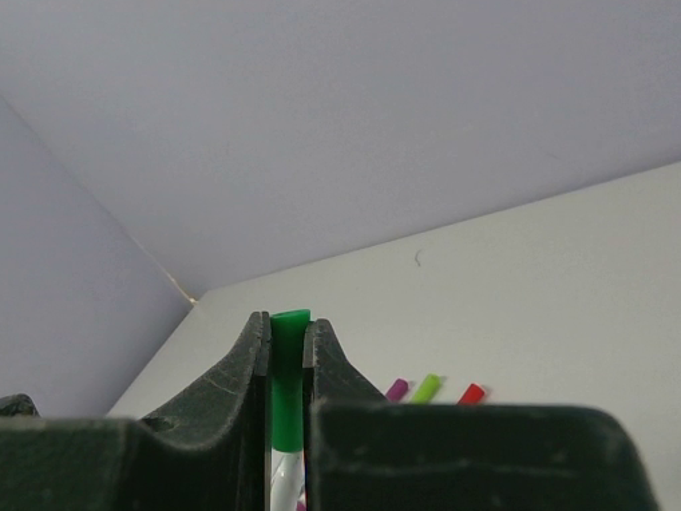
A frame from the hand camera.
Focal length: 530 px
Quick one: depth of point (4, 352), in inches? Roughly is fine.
About 29 inches.
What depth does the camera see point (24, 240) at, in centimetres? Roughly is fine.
About 80 centimetres.
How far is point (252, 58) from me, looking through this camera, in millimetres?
About 620 millimetres.
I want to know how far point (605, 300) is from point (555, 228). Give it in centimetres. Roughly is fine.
About 13 centimetres.
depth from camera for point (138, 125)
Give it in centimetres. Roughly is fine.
About 76 centimetres.
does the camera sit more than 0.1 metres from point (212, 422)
No.
